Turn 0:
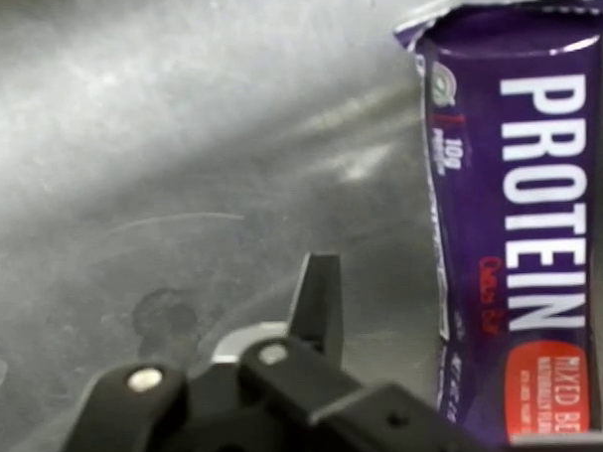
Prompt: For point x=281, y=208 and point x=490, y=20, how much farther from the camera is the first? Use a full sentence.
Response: With point x=490, y=20 set to zero depth, point x=281, y=208 sits at 1.5 inches.

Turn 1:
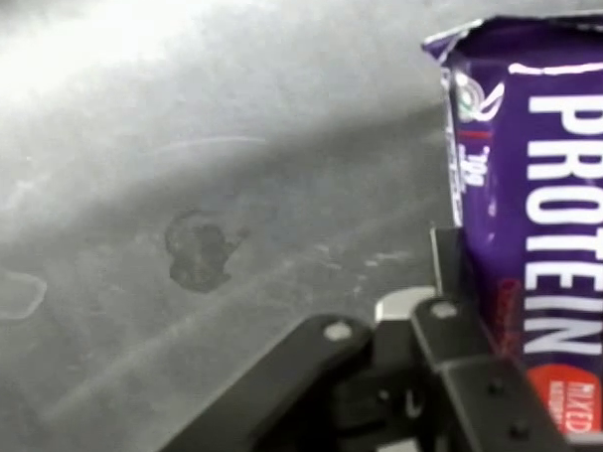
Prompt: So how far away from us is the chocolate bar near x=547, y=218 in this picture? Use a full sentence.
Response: The picture puts the chocolate bar near x=547, y=218 at a depth of 5.5 inches.

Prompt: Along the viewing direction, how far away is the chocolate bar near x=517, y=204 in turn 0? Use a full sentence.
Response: Seen from the camera, the chocolate bar near x=517, y=204 in turn 0 lies at a depth of 5.9 inches.

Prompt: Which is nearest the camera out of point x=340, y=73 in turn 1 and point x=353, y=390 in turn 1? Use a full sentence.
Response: Of point x=340, y=73 in turn 1 and point x=353, y=390 in turn 1, the one in front from the camera's view is point x=353, y=390 in turn 1.

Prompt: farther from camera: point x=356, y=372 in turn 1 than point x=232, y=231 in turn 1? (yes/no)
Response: no

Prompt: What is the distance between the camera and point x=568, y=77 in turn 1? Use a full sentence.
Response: Point x=568, y=77 in turn 1 is at a depth of 5.0 inches.

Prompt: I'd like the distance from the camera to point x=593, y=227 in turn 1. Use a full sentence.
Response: Point x=593, y=227 in turn 1 lies at roughly 5.4 inches from the camera.

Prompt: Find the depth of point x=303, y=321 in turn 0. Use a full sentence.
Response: The depth of point x=303, y=321 in turn 0 is 5.2 inches.

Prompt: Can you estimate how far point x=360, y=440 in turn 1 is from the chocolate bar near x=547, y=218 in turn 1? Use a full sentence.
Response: Between the chocolate bar near x=547, y=218 in turn 1 and point x=360, y=440 in turn 1, the distance is 2.2 inches.

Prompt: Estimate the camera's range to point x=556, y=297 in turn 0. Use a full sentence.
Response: Point x=556, y=297 in turn 0 lies at roughly 6.1 inches from the camera.

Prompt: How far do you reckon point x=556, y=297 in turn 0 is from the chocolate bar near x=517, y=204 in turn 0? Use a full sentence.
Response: A string stretched from point x=556, y=297 in turn 0 to the chocolate bar near x=517, y=204 in turn 0 would measure 0.9 inches.

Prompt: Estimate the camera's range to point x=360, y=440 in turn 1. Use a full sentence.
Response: The estimated depth of point x=360, y=440 in turn 1 from the camera is 4.9 inches.

